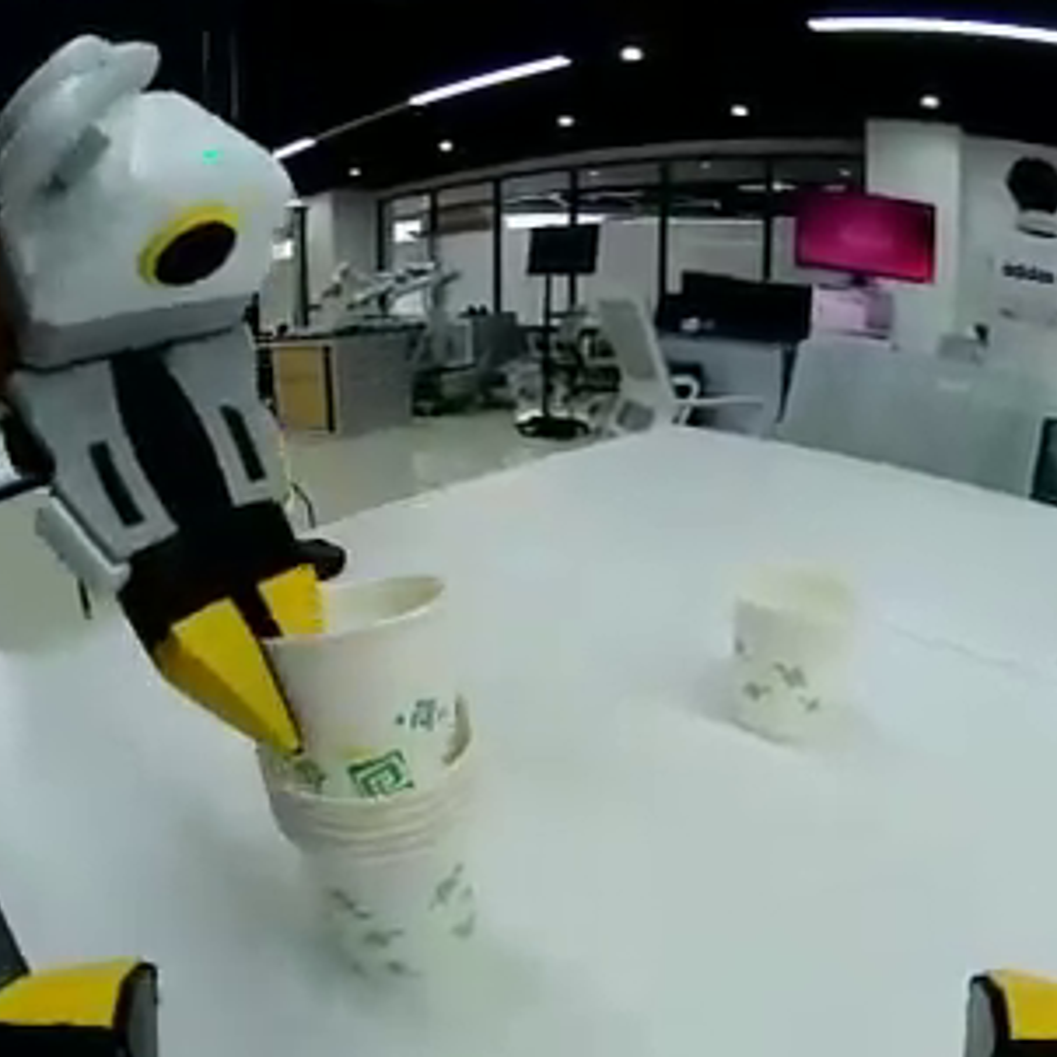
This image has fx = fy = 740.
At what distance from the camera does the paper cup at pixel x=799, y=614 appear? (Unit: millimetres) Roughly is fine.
377 millimeters.
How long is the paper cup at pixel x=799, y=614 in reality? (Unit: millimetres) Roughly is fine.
100 millimeters.
